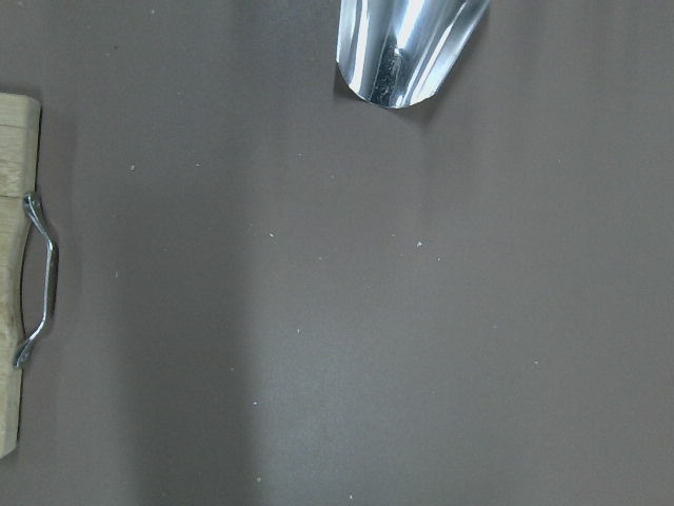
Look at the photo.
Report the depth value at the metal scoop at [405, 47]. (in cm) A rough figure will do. ~31 centimeters
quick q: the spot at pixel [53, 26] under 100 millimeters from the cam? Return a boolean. false
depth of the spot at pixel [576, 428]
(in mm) ~352 millimeters
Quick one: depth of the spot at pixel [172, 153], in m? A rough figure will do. ~0.33 meters
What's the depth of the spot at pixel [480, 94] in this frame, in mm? ~331 millimeters
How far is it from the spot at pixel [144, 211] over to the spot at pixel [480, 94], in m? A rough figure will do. ~0.24 meters
